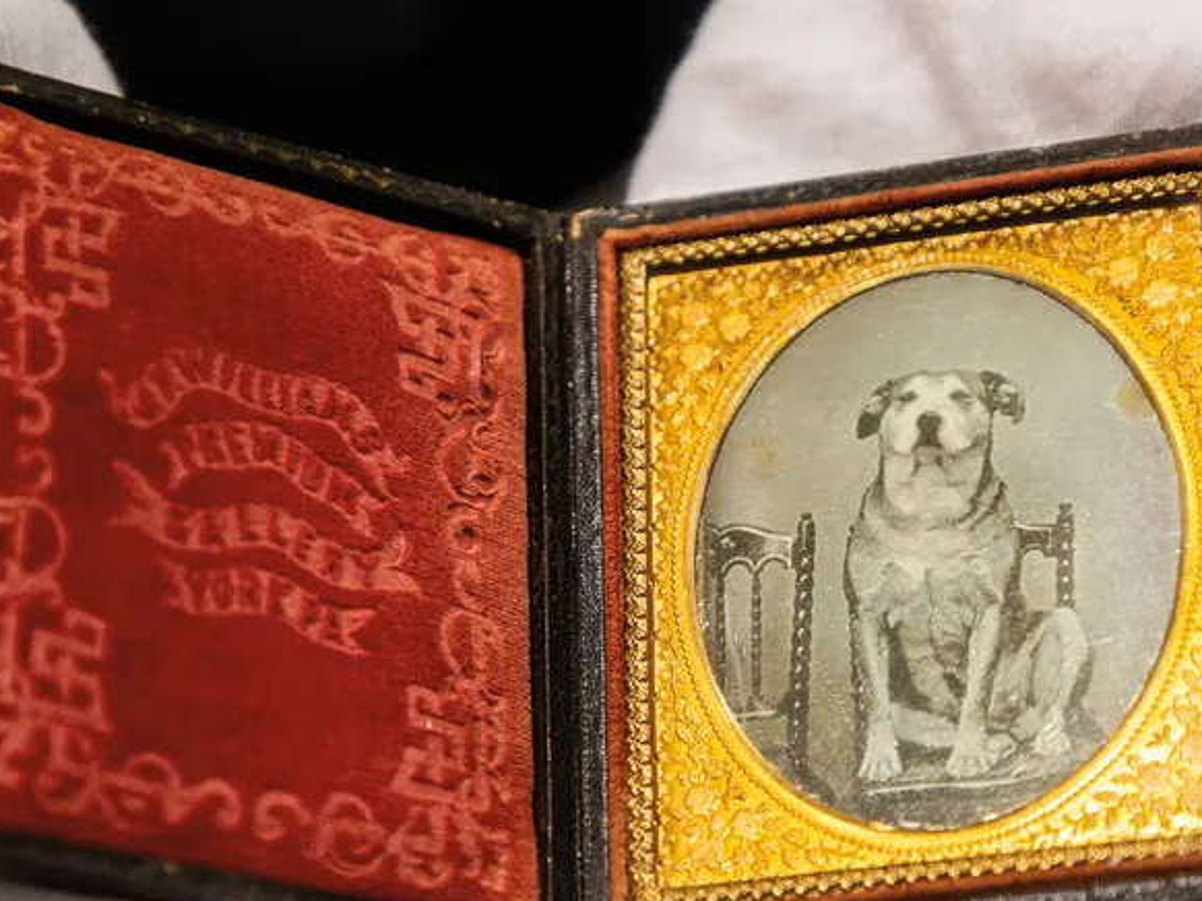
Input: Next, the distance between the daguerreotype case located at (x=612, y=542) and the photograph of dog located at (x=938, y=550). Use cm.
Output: 4.0 cm.
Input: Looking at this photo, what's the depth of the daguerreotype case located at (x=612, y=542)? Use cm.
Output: 33.4 cm.
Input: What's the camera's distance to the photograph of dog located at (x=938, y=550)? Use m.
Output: 0.321 m.
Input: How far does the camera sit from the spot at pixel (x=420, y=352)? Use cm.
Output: 33.0 cm.
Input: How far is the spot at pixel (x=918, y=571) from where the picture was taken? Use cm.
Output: 32.1 cm.
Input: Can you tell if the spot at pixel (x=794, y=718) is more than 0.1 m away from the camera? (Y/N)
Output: Y.
